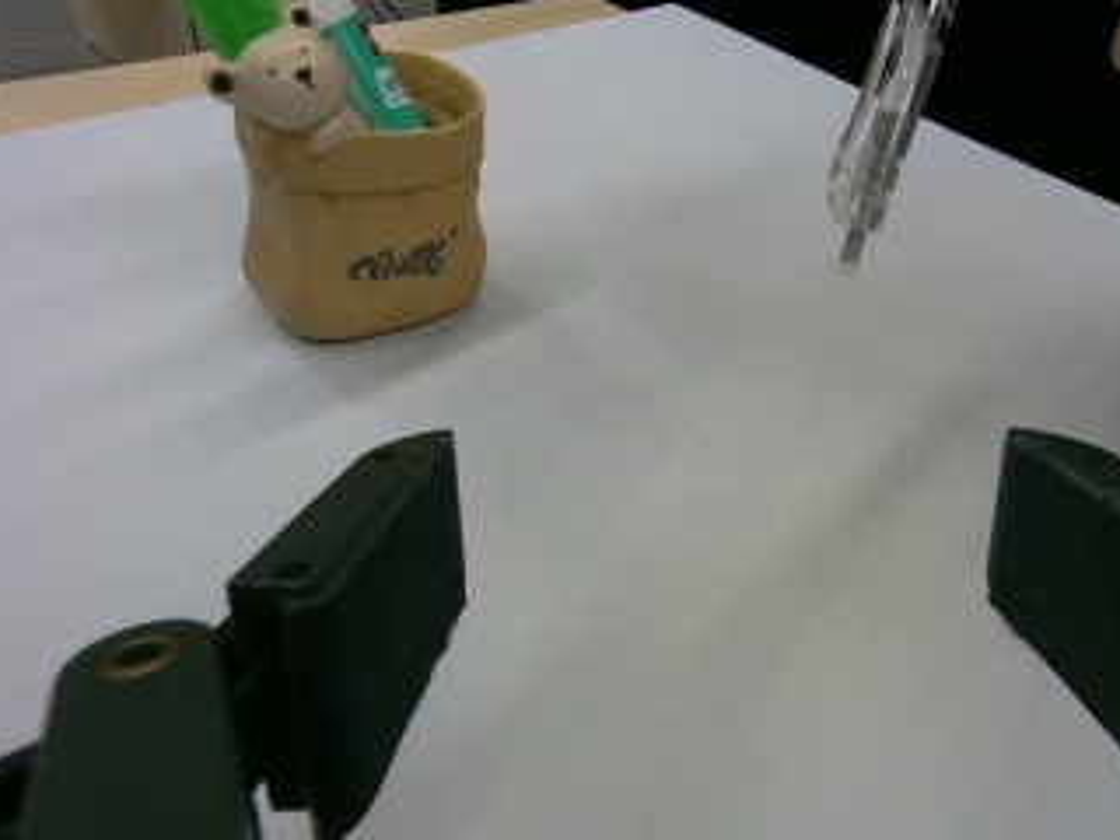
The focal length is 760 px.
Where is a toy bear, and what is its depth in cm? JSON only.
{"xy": [285, 78], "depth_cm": 20.1}
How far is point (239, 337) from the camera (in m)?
0.26
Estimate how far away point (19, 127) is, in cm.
36.2
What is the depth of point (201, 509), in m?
0.21
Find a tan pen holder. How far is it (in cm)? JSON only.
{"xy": [365, 246], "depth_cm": 24.4}
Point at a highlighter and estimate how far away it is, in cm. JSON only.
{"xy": [383, 103], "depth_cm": 24.9}
